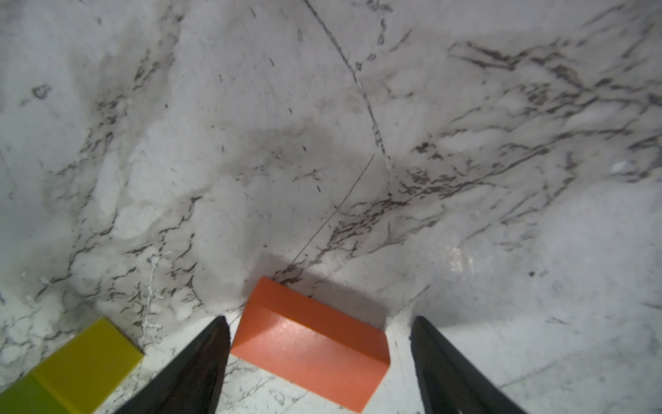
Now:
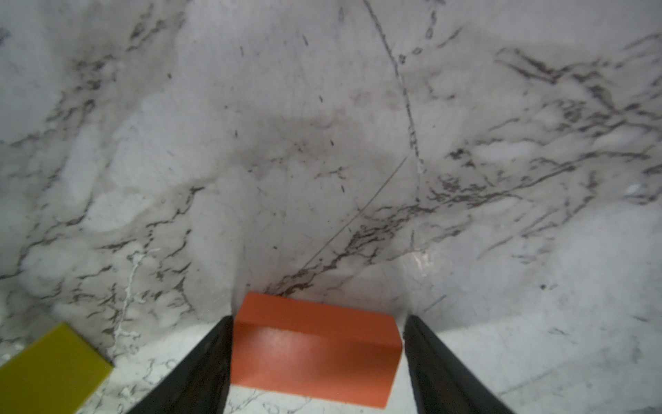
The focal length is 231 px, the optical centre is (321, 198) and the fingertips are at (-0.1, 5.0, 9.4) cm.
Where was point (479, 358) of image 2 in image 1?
[474, 349]
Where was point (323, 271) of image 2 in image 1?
[309, 265]
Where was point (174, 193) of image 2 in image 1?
[178, 203]
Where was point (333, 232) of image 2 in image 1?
[314, 229]
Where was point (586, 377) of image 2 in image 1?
[597, 370]
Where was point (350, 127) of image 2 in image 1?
[319, 133]
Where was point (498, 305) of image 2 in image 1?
[485, 294]
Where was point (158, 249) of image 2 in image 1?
[170, 252]
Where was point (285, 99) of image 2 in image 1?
[260, 115]
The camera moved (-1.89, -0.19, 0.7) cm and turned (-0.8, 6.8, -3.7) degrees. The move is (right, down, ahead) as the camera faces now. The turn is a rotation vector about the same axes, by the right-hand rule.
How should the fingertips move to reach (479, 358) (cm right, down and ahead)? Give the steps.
Match in image 1: (474, 349)
Lens distortion: small
With the camera's turn undone = (474, 349) rotated by (0.8, -6.8, 3.7) degrees = (427, 343)
Shift in x = 427 - 479 = -52 px
Pixels from centre = 427 - 321 = 106 px
Depth = (focal length * move right - pixels from centre * move ahead) / shift = (231 * (-1.89) - 106 * 0.7) / (-52) = (-436.59 - 74.2) / (-52) = -510.79 / (-52) = 9.8 cm
Right of the camera: about 6.7 cm
Down from the camera: about 6.4 cm
Offset = (right, down, depth) - fingertips = (6.7, 6.4, 9.8) - (-0.1, 5.0, 9.4) = (6.8, 1.4, 0.4) cm
Between the fingers? no
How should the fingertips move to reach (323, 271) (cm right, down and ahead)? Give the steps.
Match in image 1: (309, 265)
Lens distortion: small
With the camera's turn undone = (309, 265) rotated by (0.8, -6.8, 3.7) degrees = (277, 261)
Shift in x = 277 - 323 = -46 px
Pixels from centre = 277 - 321 = -44 px
Depth = (focal length * move right - pixels from centre * move ahead) / shift = (231 * (-1.89) - (-44) * 0.7) / (-46) = (-436.59 - (-30.8)) / (-46) = -405.79 / (-46) = 8.8 cm
Right of the camera: about 0.1 cm
Down from the camera: about 2.6 cm
Offset = (right, down, depth) - fingertips = (0.1, 2.6, 8.8) - (-0.1, 5.0, 9.4) = (0.2, -2.4, -0.6) cm
Between the fingers? no
